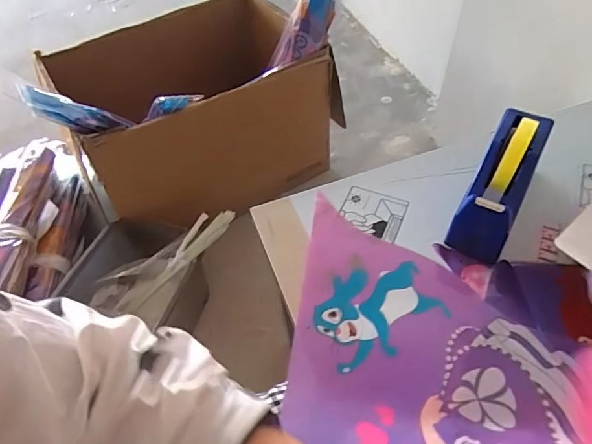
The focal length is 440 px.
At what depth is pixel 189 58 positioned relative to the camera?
133.5 centimetres

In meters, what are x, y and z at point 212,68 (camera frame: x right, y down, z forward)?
(-0.250, -0.461, 1.334)

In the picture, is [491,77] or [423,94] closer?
[491,77]

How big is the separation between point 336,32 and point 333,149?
675 mm

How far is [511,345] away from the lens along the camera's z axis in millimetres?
511

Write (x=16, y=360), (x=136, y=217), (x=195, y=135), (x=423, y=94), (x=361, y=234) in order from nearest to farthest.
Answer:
(x=16, y=360)
(x=361, y=234)
(x=195, y=135)
(x=136, y=217)
(x=423, y=94)

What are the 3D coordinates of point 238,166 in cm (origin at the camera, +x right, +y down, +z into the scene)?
(-12.5, -12.1, 95.8)

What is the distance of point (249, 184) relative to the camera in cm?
99.8

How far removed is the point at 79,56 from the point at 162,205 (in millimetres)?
697

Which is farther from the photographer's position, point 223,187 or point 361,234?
point 223,187

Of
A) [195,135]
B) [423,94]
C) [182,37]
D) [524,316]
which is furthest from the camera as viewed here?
[423,94]

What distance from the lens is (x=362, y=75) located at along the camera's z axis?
163.2 centimetres

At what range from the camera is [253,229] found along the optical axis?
1.16 m

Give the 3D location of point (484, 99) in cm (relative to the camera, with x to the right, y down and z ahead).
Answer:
(57.7, -37.5, 135.5)

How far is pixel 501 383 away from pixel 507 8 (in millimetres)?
1068

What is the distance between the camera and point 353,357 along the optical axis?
1.684ft

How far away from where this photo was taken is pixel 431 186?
0.65m

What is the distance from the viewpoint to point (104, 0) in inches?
81.22

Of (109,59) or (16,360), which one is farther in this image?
(109,59)

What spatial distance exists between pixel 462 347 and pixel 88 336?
406mm

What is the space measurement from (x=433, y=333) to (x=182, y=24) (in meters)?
1.14

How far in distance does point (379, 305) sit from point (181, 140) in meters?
0.57

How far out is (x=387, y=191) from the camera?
0.67 meters
